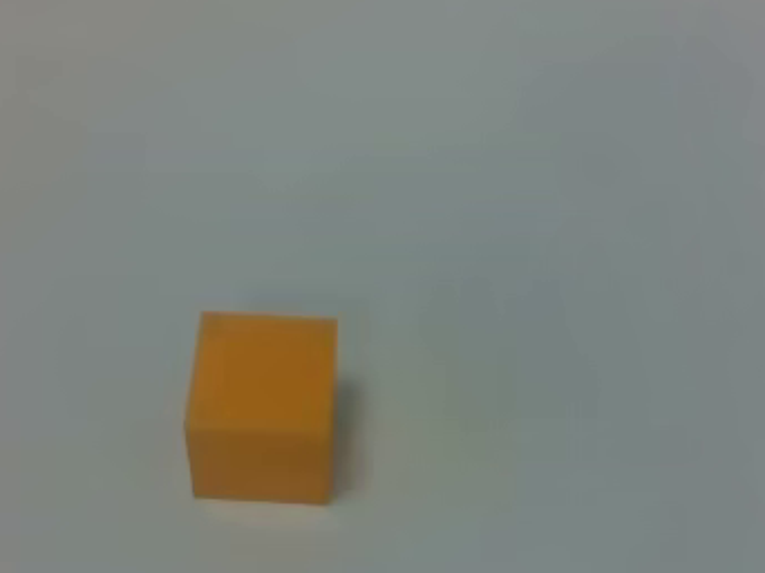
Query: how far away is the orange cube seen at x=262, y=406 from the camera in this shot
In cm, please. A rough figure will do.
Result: 38
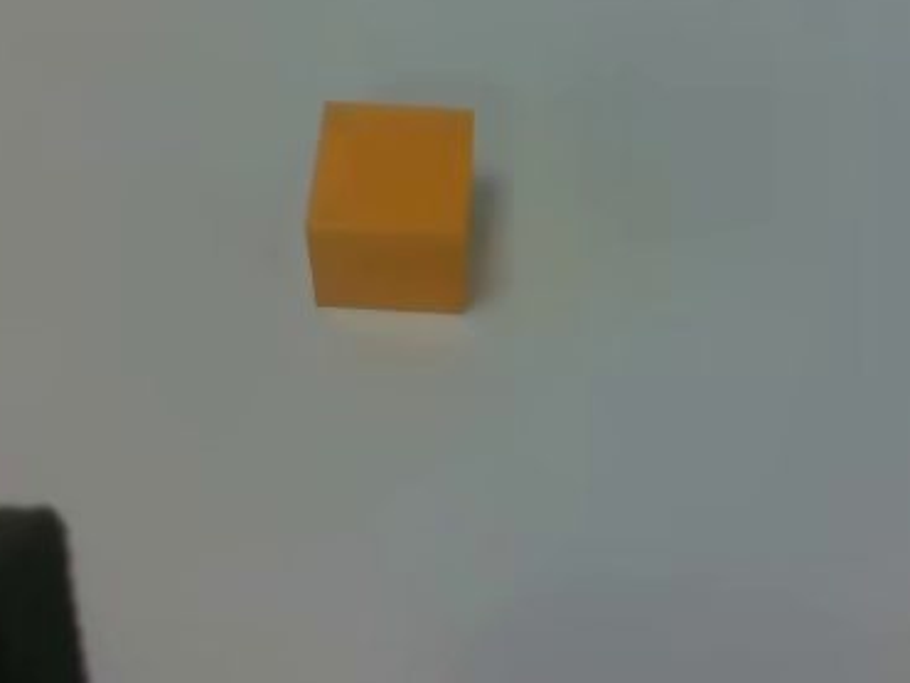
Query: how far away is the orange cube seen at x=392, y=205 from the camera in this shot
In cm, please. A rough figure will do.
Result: 38
